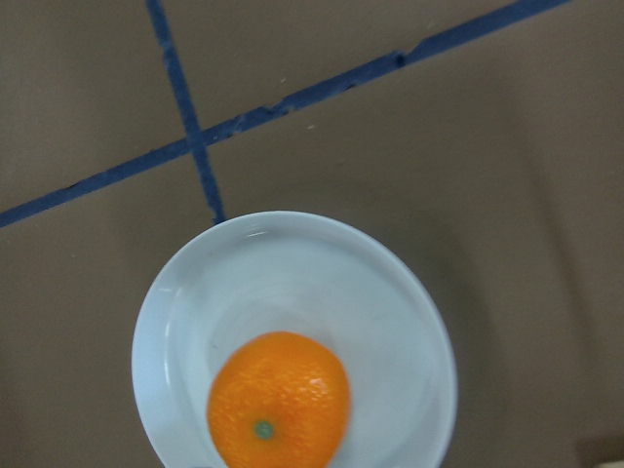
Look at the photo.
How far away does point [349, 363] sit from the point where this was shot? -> Point [349, 363] appears at a camera distance of 251 mm.
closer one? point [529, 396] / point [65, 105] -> In this photo, of point [529, 396] and point [65, 105], the one closer to the camera is point [529, 396].
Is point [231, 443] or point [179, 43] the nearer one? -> Comparing point [231, 443] with point [179, 43], the nearer to the camera is point [231, 443].
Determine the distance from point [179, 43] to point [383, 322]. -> The actual distance between point [179, 43] and point [383, 322] is close to 203 mm.
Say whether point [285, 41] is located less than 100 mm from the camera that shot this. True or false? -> false
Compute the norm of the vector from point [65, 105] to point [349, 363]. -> A string stretched from point [65, 105] to point [349, 363] would measure 244 mm.
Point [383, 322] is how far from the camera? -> Point [383, 322] sits 244 mm from the camera.
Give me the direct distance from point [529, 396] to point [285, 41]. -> The distance of point [529, 396] from point [285, 41] is about 231 mm.
